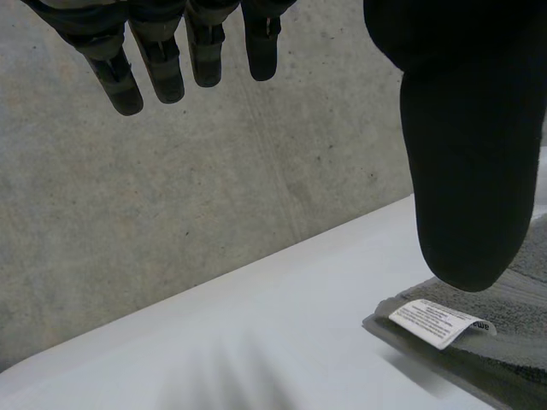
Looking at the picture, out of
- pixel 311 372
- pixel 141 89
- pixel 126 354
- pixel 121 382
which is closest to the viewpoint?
pixel 311 372

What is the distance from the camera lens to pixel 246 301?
0.48m

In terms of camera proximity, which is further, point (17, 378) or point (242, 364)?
point (17, 378)

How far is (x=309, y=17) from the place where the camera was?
0.71 meters

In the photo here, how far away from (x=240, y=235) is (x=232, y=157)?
0.504 ft

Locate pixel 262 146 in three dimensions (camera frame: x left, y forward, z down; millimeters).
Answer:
(23, 678, -124)

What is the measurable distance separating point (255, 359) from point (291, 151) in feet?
1.49

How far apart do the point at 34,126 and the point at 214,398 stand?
529 mm

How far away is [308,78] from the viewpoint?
2.325ft

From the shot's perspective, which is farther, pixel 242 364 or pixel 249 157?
pixel 249 157

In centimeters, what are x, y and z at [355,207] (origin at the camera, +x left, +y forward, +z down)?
(-17.9, 74.3, 0.0)

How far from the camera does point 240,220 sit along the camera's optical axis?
26.10 inches

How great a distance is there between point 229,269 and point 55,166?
1.155 feet

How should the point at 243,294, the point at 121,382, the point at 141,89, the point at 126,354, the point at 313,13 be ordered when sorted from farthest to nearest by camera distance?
the point at 313,13
the point at 141,89
the point at 243,294
the point at 126,354
the point at 121,382

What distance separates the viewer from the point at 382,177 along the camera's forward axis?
76.5cm

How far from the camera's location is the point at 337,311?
37.6 centimetres

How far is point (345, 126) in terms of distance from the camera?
73.6 centimetres

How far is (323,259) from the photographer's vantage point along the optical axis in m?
0.55

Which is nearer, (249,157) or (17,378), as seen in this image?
(17,378)

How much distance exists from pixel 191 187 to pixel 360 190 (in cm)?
36.6

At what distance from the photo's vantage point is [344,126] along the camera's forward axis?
2.411ft

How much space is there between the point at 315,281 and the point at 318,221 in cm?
25.6

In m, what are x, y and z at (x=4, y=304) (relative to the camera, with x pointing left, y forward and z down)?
(0.439, 0.542, 0.158)
